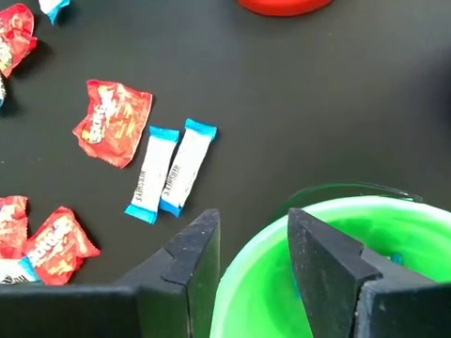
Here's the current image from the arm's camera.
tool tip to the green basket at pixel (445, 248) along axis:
37 mm
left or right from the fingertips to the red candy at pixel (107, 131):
left
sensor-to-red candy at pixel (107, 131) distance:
318 mm
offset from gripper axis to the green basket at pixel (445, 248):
right 101 mm and down 38 mm
